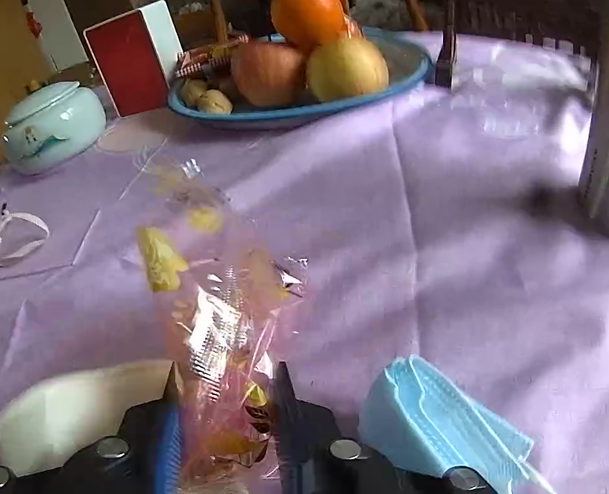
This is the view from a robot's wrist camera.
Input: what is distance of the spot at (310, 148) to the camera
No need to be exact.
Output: 12 inches.
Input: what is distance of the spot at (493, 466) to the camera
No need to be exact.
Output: 4 inches.
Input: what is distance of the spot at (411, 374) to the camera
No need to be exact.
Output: 5 inches.
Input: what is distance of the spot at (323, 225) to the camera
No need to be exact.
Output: 9 inches.
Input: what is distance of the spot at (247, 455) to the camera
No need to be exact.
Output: 4 inches.
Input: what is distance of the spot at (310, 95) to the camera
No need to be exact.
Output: 14 inches.
